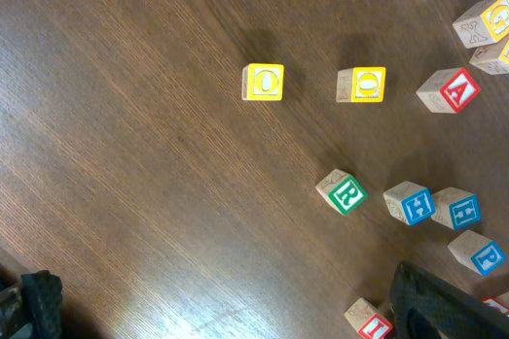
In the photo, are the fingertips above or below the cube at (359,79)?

below

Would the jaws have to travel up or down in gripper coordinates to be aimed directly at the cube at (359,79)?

up

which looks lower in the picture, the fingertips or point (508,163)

the fingertips

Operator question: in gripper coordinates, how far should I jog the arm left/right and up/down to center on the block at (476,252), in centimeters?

right: 27.4 centimeters and down: 14.5 centimeters

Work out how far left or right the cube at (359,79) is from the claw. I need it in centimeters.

right: 12.6 centimeters

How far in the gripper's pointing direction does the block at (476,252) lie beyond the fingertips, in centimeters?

approximately 19.0 centimeters

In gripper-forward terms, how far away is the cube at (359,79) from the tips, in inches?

approximately 8.5 inches

